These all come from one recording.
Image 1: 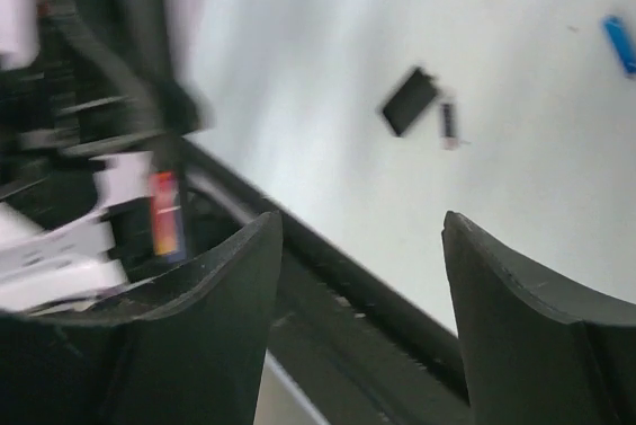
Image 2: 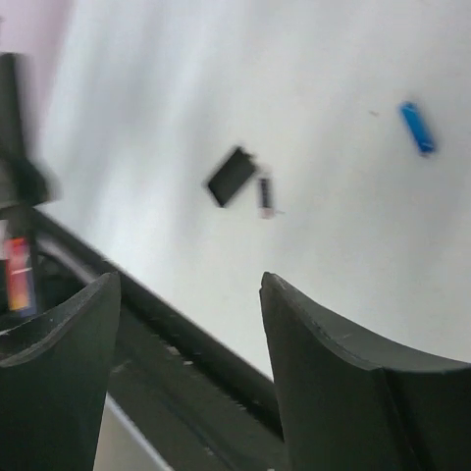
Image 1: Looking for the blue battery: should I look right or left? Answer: Right
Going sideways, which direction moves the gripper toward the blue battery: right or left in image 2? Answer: Right
